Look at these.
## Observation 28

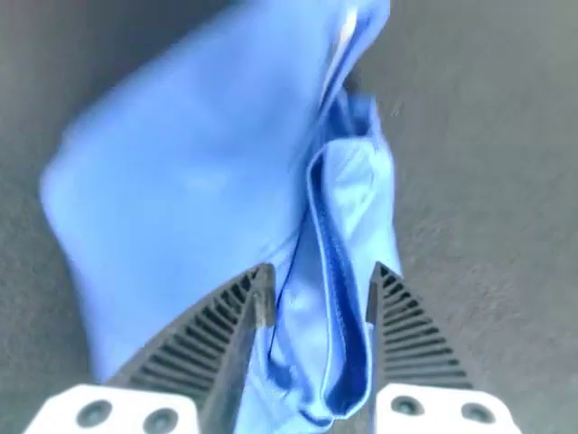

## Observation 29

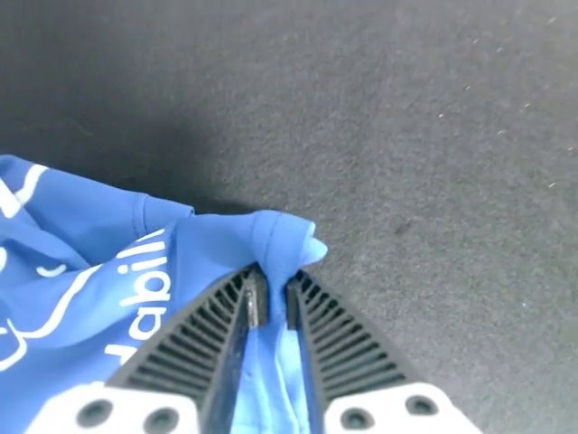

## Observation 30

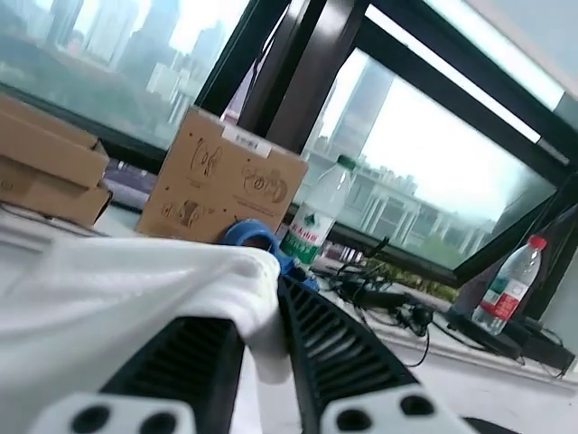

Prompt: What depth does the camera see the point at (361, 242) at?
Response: Its depth is about 0.833 m.

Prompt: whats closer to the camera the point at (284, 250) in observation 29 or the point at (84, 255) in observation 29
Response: The point at (284, 250) in observation 29 is closest.

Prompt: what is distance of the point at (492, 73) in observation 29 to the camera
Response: It's 0.216 m away.

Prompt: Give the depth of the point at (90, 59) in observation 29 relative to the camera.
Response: Looks like 0.192 m.

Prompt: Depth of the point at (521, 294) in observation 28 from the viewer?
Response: I'd say 0.235 m.

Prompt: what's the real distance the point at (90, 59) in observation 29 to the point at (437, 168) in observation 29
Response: Straight line: 0.176 m.

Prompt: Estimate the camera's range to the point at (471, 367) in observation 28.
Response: The point at (471, 367) in observation 28 sits about 0.087 m away.

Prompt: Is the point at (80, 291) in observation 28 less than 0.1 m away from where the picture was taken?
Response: no

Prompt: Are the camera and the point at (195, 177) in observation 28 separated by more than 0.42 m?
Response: no

